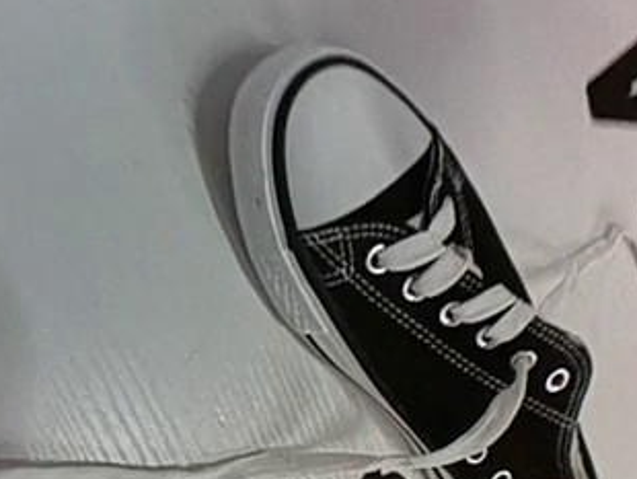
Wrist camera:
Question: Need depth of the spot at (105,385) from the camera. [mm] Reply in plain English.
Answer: The depth of the spot at (105,385) is 214 mm.

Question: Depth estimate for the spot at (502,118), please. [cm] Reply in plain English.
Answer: The estimated depth of the spot at (502,118) from the camera is 32.1 cm.

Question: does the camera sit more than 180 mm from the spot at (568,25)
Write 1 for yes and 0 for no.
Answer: 1

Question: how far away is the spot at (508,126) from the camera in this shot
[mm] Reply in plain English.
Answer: The camera sees the spot at (508,126) at a depth of 322 mm.

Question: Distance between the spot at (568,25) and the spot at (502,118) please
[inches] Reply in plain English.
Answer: As the crow flies, the spot at (568,25) to the spot at (502,118) is 3.5 in.

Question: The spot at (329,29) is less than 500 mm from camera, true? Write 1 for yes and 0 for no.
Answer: 1

